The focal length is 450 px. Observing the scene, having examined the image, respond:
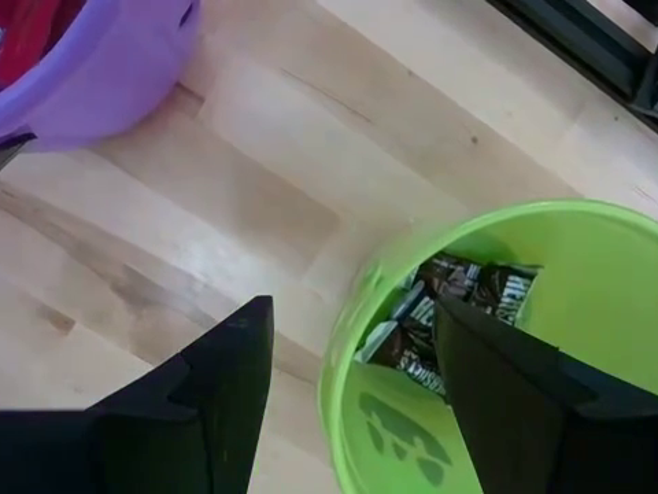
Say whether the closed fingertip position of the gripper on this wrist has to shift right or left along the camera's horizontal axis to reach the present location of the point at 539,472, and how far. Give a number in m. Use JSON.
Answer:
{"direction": "right", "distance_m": 0.023}

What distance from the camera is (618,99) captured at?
0.246m

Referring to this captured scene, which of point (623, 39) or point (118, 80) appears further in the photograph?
point (623, 39)

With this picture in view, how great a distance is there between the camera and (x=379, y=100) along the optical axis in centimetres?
24.4

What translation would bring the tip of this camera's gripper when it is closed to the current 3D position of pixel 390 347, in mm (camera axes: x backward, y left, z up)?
(-134, -24, -37)

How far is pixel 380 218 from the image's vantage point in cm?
25.4

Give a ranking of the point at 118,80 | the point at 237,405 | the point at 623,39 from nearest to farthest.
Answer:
the point at 237,405
the point at 118,80
the point at 623,39

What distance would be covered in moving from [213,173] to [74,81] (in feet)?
0.420

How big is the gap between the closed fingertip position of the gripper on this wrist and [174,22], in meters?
0.134

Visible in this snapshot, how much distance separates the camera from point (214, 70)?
0.774 ft

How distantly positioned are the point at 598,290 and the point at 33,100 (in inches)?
9.00

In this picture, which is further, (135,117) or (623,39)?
(623,39)

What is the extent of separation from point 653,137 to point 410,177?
143 millimetres

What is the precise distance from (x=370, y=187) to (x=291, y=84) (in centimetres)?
7.0

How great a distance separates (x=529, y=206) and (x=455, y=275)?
10.9 centimetres

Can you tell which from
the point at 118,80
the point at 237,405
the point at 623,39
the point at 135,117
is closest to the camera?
the point at 237,405

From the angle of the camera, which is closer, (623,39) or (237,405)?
(237,405)

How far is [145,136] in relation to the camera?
0.781 feet

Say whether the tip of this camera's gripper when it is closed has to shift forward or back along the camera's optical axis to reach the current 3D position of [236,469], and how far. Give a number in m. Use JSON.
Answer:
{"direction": "back", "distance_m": 0.036}

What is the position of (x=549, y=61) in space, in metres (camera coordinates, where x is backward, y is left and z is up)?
(-0.246, -0.122, 0.103)

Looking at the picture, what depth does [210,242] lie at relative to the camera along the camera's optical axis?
0.818 feet

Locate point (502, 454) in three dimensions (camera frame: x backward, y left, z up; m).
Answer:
(-0.078, -0.030, -0.036)

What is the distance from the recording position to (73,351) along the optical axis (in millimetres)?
253

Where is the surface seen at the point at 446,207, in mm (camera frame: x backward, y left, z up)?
(-255, -67, 22)

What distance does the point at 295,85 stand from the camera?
0.787 ft

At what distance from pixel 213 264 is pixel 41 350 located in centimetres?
11.1

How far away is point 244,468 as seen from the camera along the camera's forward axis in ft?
0.260
